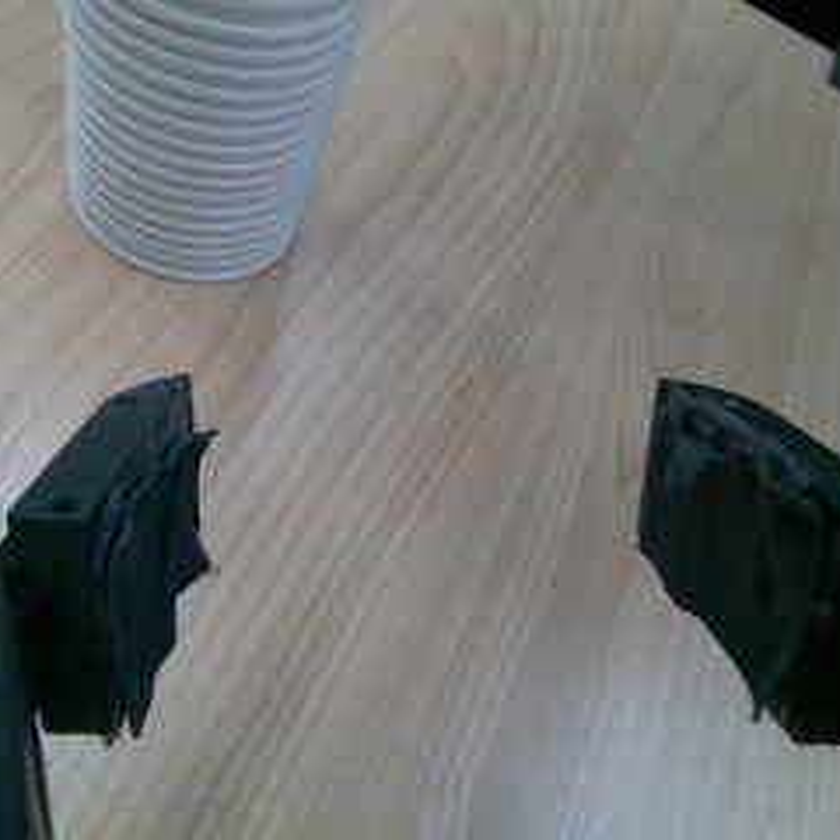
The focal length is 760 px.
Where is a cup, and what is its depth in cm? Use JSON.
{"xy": [204, 78], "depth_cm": 16.9}
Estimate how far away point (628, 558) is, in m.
0.216
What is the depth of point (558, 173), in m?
0.301
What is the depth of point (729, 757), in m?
0.193
